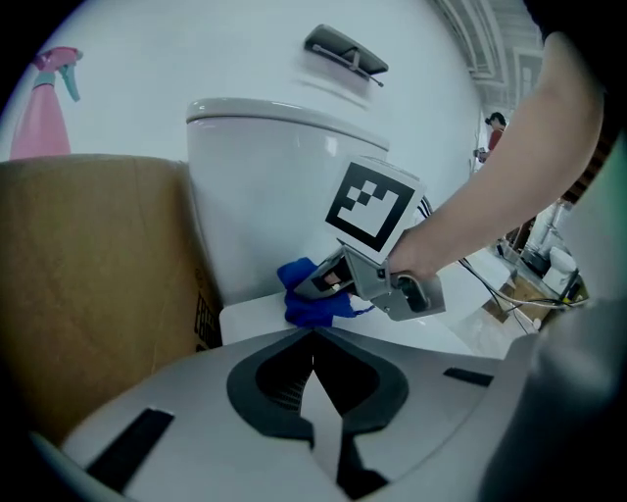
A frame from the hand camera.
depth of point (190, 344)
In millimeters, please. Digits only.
125
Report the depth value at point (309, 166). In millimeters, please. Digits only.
202
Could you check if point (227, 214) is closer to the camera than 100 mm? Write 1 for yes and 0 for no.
0
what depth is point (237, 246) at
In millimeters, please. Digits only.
214
